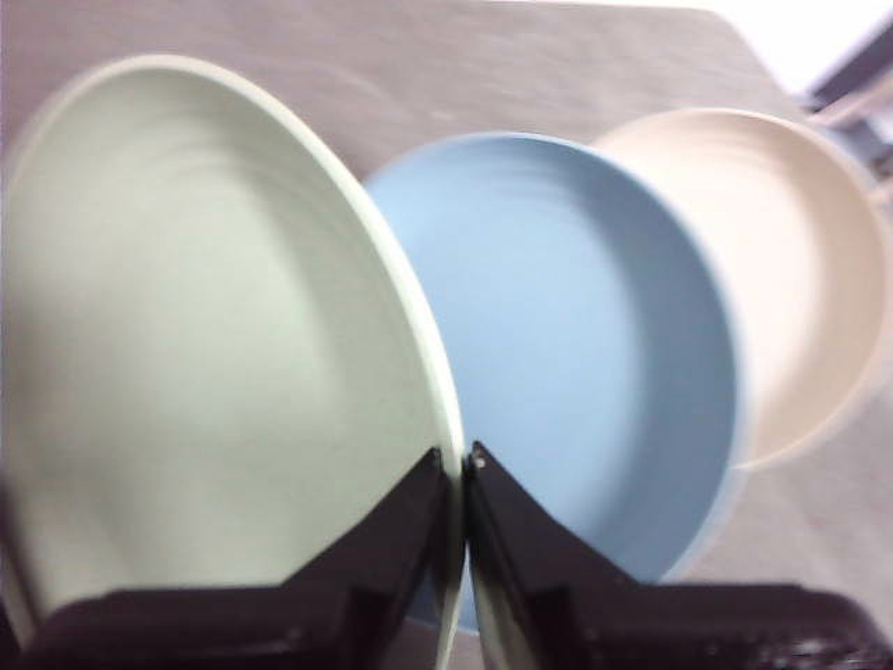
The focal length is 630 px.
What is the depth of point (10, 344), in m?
0.196
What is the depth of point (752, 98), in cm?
77.0
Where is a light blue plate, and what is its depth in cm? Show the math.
Pixel: (575, 300)
Opposite edges: (501, 134), (673, 568)
Apparent span = √((673 - 501)² + (568 - 134)²) = 467 px
Real span ≈ 17.5 cm
Distance from the camera = focal length · real span / apparent span = 630 · 17.5 / 467 = 23.6 cm
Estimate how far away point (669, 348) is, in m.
0.234
